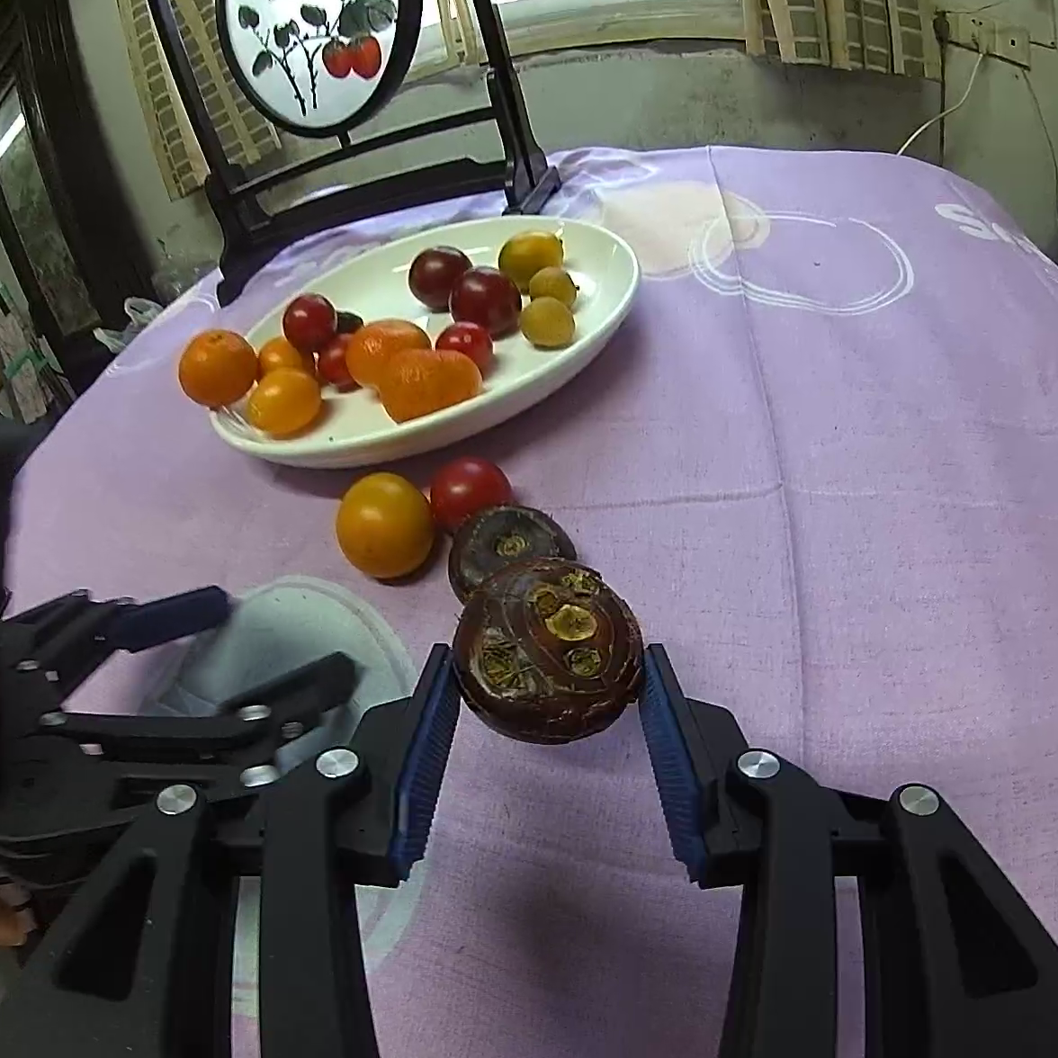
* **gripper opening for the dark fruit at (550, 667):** 0.039 m
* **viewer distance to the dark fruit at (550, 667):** 0.106 m
